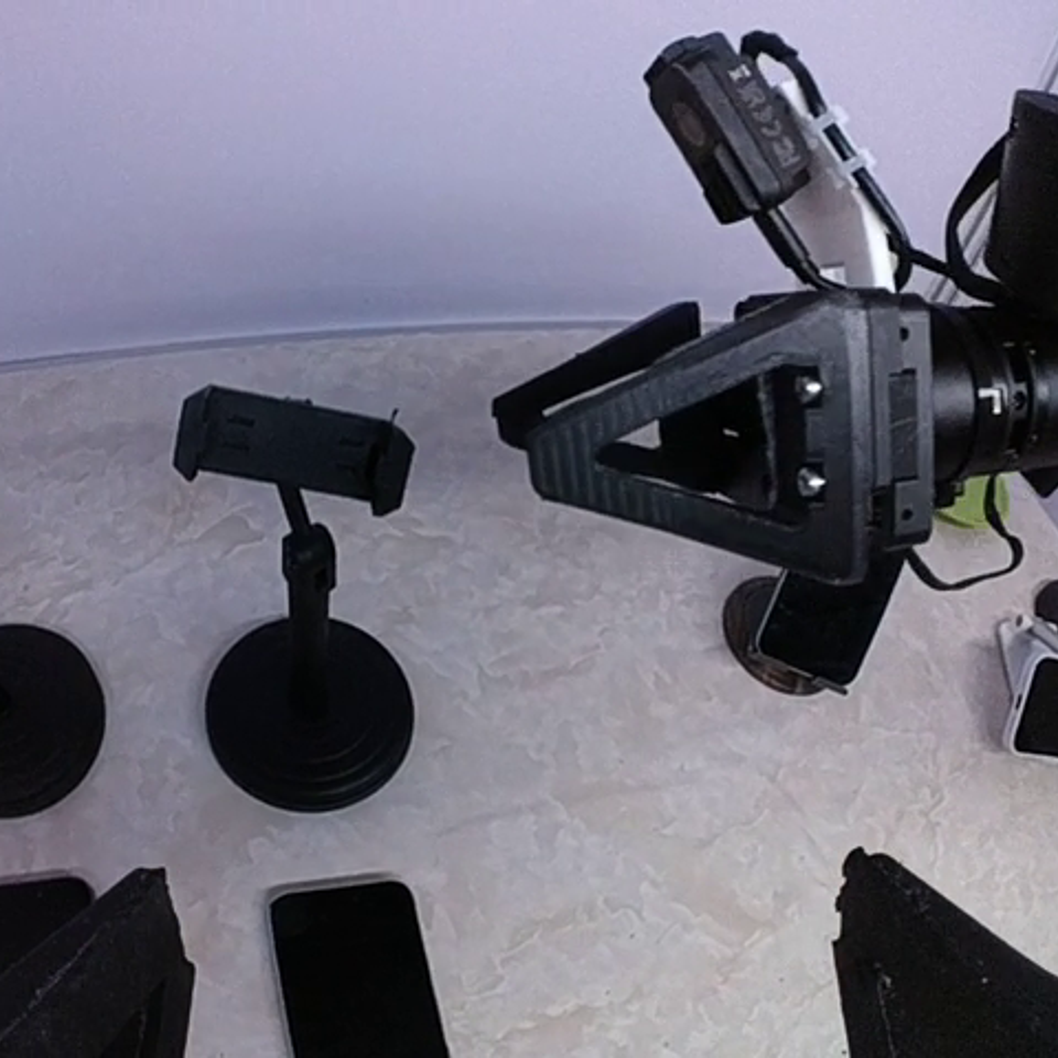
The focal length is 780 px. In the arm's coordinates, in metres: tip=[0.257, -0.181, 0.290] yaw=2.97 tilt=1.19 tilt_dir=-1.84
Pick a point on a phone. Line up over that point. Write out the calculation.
Phone: pixel (349, 948)
Spot straight below the gripper: (379, 1041)
Offset right in the picture ≈ -0.016 m
Offset up in the picture ≈ 0.044 m
Picture right, in the arm's axes = (cos(yaw), sin(yaw)) = (cos(2.97), sin(2.97)) = (-0.985, 0.171)
Picture up, in the arm's axes = (-sin(yaw), cos(yaw)) = (-0.171, -0.985)
Move = offset right × picture right + offset up × picture up = -0.016 × (-0.985, 0.171) + 0.044 × (-0.171, -0.985) = (0.008, -0.046) m
Target = tip + move = (0.257, -0.181) + (0.008, -0.046) = (0.265, -0.227) m
Distance to move = √(0.008² + (-0.046)²) = 0.047 m
Lined up before moving (within 0.02 m)? 0.047 ≥ 0.02, so no
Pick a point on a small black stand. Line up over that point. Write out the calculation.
Small black stand: pixel (309, 710)
Spot straight below the gripper: (379, 1041)
Offset right in the picture ≈ -0.044 m
Offset up in the picture ≈ 0.163 m
Picture right, in the arm's axes = (cos(yaw), sin(yaw)) = (cos(2.97), sin(2.97)) = (-0.985, 0.171)
Picture up, in the arm's axes = (-sin(yaw), cos(yaw)) = (-0.171, -0.985)
Move = offset right × picture right + offset up × picture up = -0.044 × (-0.985, 0.171) + 0.163 × (-0.171, -0.985) = (0.015, -0.168) m
Target = tip + move = (0.257, -0.181) + (0.015, -0.168) = (0.272, -0.349) m
Distance to move = √(0.015² + (-0.168)²) = 0.169 m
Lined up before moving (within 0.02 m)? 0.169 ≥ 0.02, so no
